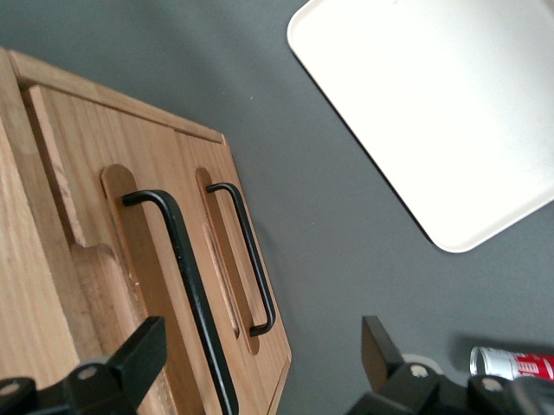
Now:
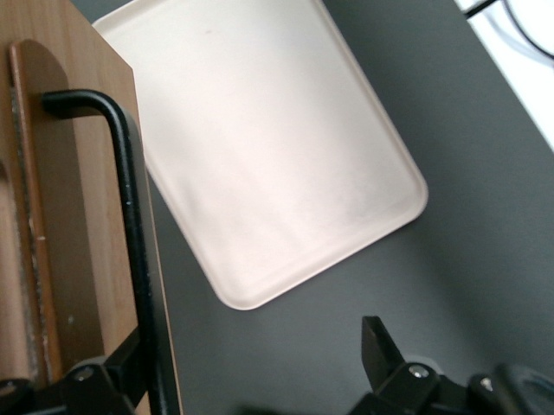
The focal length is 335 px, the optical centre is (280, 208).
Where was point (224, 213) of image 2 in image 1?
[428, 171]
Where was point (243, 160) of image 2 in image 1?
[441, 119]
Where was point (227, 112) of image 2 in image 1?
[420, 77]
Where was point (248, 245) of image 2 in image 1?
[454, 197]
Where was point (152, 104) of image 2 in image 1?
[349, 81]
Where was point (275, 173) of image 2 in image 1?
[474, 127]
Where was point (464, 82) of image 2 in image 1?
out of view
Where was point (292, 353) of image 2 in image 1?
[505, 289]
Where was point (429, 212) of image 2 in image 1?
out of view
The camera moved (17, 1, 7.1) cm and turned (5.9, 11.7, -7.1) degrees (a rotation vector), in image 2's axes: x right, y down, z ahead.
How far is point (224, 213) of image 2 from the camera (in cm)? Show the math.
Same point in image 1: (428, 171)
Lens distortion: small
With the camera's turn undone = (428, 171) rotated by (-5.9, -11.7, 7.1) degrees = (353, 220)
Shift in x = 353 - 224 = 129 px
Pixels from centre = 353 - 280 = 73 px
Depth = (focal length · move right - pixels from centre · move ahead) / shift = (335 · 17 - 73 · 7.1) / 129 = (5695 - 518.3) / 129 = 5176.7 / 129 = 40.1 cm
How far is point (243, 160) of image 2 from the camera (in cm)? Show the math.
Same point in image 1: (441, 119)
Lens distortion: small
With the camera's turn undone = (441, 119) rotated by (-5.9, -11.7, 7.1) degrees = (368, 175)
Shift in x = 368 - 243 = 125 px
Pixels from centre = 368 - 280 = 88 px
Depth = (focal length · move right - pixels from centre · move ahead) / shift = (335 · 17 - 88 · 7.1) / 125 = (5695 - 624.8) / 125 = 5070.2 / 125 = 40.6 cm
